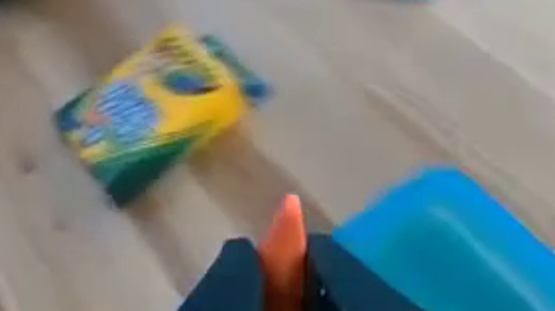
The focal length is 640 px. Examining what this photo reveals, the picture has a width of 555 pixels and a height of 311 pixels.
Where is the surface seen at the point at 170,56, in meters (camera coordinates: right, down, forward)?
(-0.068, -0.062, 0.397)

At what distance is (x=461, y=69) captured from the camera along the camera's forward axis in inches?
15.15

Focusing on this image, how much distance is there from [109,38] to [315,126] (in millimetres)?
177

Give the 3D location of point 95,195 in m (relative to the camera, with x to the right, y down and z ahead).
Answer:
(-0.113, 0.025, 0.387)

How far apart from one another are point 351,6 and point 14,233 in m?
0.261

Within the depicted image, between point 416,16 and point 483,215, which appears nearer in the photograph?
point 483,215

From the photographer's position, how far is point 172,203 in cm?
37.4

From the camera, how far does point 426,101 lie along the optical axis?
37.8cm

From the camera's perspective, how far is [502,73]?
37.8 cm

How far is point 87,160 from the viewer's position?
37.0 centimetres

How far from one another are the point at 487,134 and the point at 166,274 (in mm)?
191

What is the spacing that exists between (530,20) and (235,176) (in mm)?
198

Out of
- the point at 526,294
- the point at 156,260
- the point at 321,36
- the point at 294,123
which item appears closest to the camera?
the point at 526,294

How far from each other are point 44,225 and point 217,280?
328mm

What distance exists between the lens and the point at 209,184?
37.6cm

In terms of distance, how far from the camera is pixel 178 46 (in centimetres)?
40.1

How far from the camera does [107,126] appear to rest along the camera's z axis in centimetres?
37.9

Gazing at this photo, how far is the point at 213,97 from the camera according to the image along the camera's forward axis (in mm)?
375

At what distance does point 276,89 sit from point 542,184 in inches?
6.32

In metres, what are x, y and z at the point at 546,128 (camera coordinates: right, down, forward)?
(0.142, -0.014, 0.354)

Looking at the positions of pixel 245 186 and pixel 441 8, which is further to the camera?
pixel 441 8

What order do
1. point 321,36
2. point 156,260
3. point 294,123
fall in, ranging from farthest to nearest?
point 321,36, point 294,123, point 156,260

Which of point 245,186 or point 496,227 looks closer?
point 496,227
